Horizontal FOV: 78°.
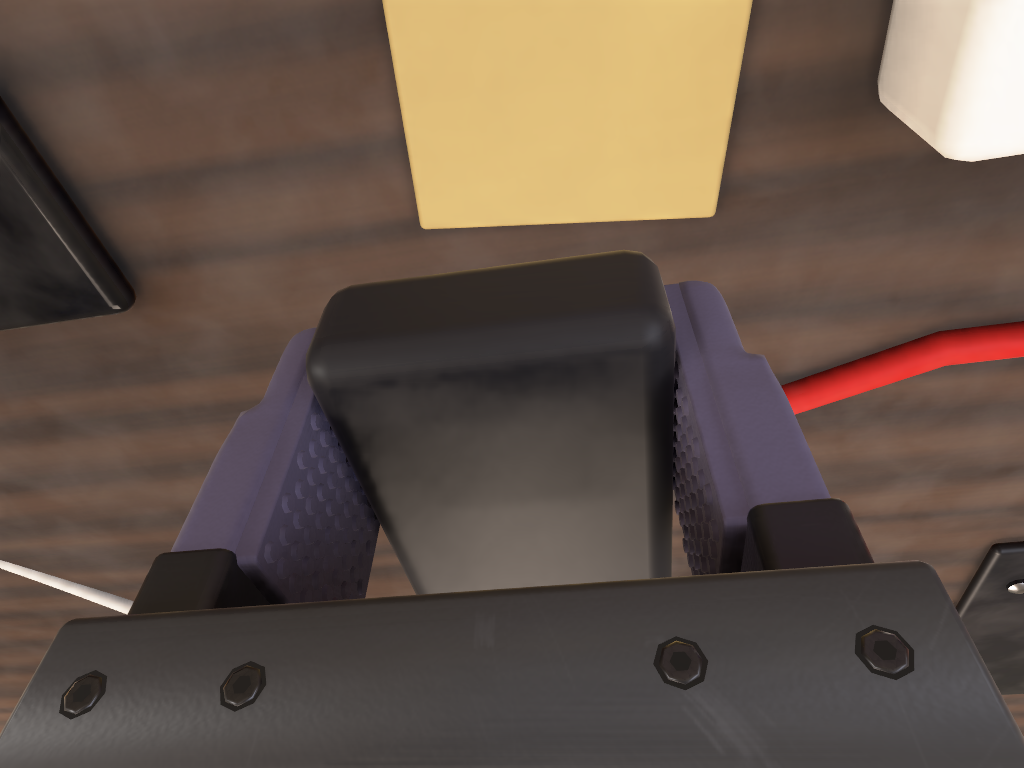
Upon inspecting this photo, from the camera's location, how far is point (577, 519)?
0.122 metres

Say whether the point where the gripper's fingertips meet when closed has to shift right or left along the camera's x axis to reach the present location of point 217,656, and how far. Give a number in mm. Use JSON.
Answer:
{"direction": "left", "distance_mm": 31}

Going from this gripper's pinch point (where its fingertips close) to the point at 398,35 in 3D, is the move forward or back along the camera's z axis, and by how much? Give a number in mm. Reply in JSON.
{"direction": "forward", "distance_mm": 116}

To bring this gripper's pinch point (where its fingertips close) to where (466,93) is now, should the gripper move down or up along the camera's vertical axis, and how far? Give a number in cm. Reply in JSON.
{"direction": "up", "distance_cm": 11.8}

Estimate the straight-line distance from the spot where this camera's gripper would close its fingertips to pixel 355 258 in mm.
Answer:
216

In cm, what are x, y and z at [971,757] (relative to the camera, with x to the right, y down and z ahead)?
(3.6, 2.9, 5.0)

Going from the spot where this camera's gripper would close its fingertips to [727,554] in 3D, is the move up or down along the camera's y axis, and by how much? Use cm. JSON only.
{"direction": "down", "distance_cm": 2.3}

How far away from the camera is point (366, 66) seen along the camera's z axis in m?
0.261

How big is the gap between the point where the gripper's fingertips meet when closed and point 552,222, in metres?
0.186

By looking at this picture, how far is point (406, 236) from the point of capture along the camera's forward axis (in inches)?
12.33

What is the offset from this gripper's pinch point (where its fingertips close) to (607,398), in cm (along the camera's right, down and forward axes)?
(1.5, 0.3, -3.1)

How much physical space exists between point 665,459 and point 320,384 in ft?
0.198

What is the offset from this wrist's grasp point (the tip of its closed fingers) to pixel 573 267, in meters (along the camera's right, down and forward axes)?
(0.010, -0.018, -0.027)

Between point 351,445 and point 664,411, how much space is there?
53 mm

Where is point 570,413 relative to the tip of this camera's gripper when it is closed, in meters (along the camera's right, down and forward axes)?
(0.010, 0.006, -0.029)

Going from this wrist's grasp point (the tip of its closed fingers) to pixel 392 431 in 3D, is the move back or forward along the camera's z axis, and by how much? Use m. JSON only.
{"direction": "back", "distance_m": 0.025}

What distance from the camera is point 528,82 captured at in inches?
10.16

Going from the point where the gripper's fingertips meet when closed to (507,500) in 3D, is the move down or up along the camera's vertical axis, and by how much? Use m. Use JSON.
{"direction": "down", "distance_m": 0.023}

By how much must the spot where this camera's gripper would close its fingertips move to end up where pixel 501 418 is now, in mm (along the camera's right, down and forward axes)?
(-1, 7, -28)

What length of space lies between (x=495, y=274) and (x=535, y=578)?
0.068 metres
